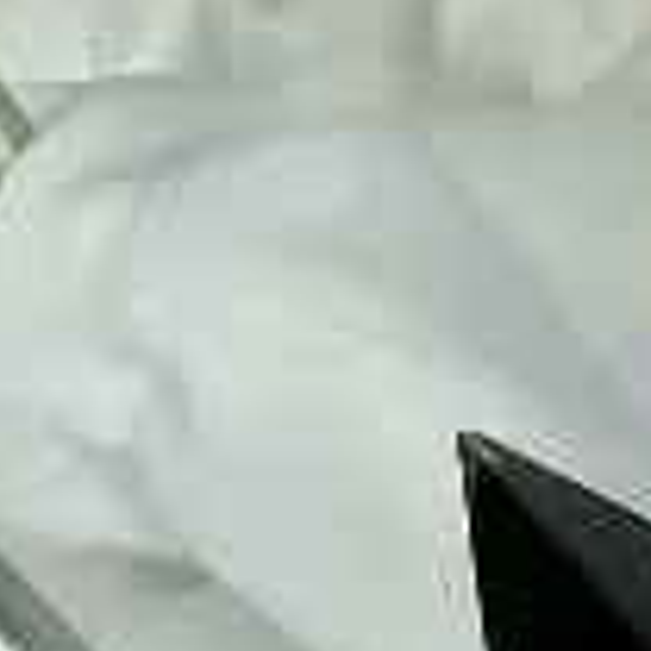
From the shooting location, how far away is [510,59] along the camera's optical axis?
47.0cm

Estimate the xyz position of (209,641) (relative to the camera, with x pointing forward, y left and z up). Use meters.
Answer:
(0.507, 0.041, -0.112)

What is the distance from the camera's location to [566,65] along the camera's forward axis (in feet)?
1.531

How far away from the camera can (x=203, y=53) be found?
1.630ft

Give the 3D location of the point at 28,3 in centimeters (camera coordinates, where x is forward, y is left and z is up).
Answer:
(49.9, 10.5, 11.5)

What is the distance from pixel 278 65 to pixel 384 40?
3.8 centimetres

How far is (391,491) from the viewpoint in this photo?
43.3 centimetres

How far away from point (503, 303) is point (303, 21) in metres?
0.130

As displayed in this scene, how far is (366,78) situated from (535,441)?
13.6 cm

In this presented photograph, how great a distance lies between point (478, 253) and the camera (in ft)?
1.412

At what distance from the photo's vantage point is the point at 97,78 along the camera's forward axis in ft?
1.633

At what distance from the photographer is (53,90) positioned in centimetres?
49.6

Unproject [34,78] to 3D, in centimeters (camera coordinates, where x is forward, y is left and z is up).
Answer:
(50.0, 10.3, 8.8)

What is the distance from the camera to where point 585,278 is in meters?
0.437

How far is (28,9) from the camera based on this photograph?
499mm
